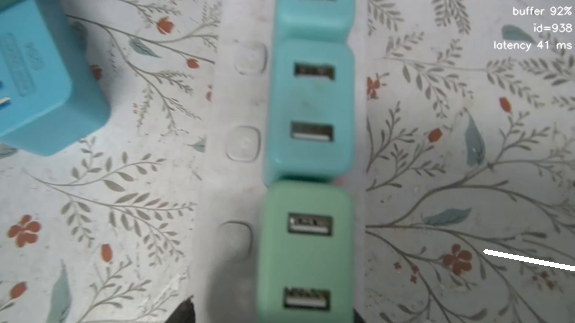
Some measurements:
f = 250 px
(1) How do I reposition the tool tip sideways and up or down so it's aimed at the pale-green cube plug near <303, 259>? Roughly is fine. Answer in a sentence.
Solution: Translate 11 mm right and 38 mm up.
